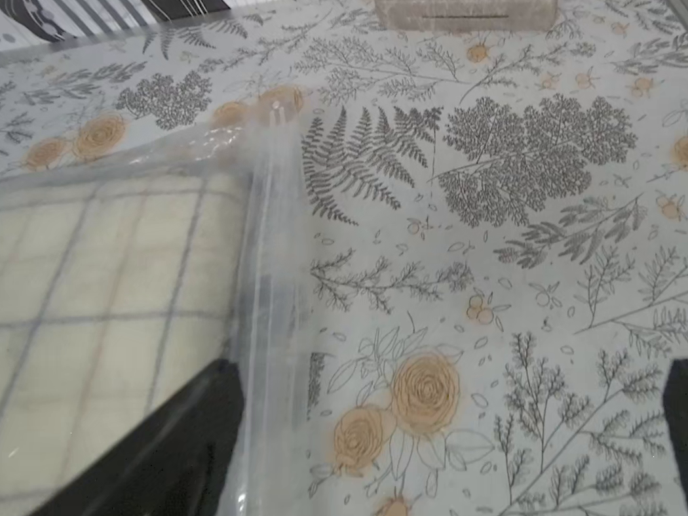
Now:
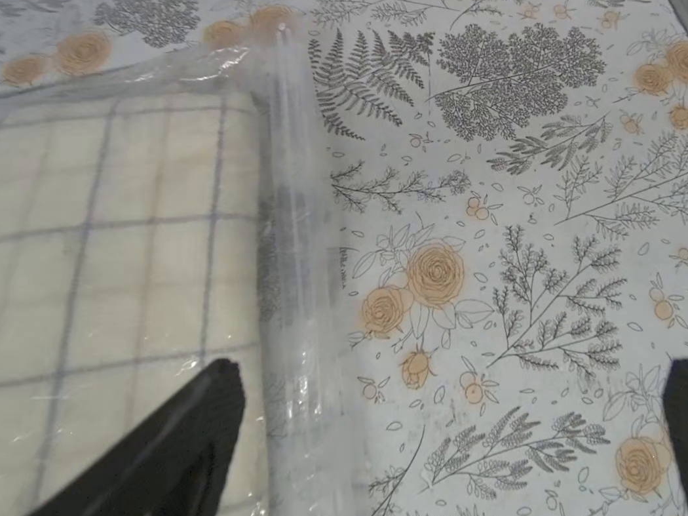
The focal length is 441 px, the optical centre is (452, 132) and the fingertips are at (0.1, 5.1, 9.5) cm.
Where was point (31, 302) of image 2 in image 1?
out of view
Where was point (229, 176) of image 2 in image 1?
[193, 266]
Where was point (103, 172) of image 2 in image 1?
[67, 260]
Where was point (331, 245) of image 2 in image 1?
[306, 350]
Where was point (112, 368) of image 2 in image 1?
[26, 499]
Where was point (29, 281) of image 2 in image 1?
out of view
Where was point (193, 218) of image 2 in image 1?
[148, 314]
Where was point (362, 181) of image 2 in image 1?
[350, 272]
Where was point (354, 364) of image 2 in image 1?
[315, 511]
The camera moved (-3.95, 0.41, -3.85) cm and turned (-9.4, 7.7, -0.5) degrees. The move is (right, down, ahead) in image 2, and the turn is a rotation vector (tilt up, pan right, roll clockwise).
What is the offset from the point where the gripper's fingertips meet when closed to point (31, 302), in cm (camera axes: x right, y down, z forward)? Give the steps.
In image 1: out of view, so can't triangulate
Estimated depth ~ 23.0 cm
Right of the camera ~ -22.0 cm
Down from the camera ~ 8.3 cm
Offset = (right, down, depth) - fingertips = (-22.0, 8.3, 23.0) - (0.1, 5.1, 9.5) = (-22.1, 3.2, 13.5) cm
Would closing now pinch that exact spot? no
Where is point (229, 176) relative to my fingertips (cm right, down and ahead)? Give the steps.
In image 1: (193, 266)
Lens distortion: small
Corrected for the turn = (193, 266) rotated by (9.4, -7.7, 0.5) degrees = (117, 196)
Disparity in x = 117 - 229 = -112 px
Pixels from centre = 117 - 452 = -335 px
Depth = (focal length * move right - pixels from centre * move ahead) / disparity = (441 * (-3.95) - (-335) * (-3.85)) / (-112) = (-1741.95 - 1289.75) / (-112) = -3031.7 / (-112) = 27.1 cm
Right of the camera ~ -13.8 cm
Down from the camera ~ 2.5 cm
Offset = (right, down, depth) - fingertips = (-13.8, 2.5, 27.1) - (0.1, 5.1, 9.5) = (-13.9, -2.6, 17.6) cm
Would closing now pinch that exact spot? no
